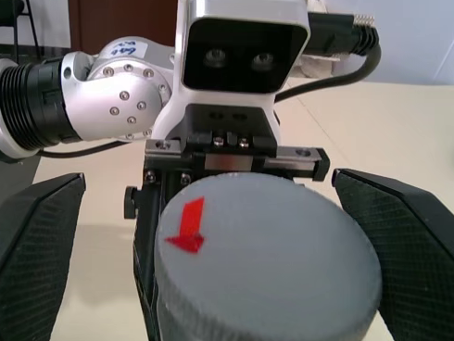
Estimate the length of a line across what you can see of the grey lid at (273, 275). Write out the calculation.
Real span ≈ 4.6 cm
Opposite edges: (160, 219), (369, 323)
Span in the image = √((369 − 160)² + (323 − 219)²) = 233 px
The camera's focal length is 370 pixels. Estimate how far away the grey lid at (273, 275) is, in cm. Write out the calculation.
Distance = focal length × real span ÷ span in the image = 370 × 4.6 ÷ 233 = 7.3 cm
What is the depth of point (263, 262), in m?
0.07
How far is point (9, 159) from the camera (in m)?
0.25
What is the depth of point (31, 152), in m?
0.25
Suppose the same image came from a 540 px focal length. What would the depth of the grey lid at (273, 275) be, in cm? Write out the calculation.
Distance = focal length × real span ÷ span in the image = 540 × 4.6 ÷ 233 = 10.7 cm
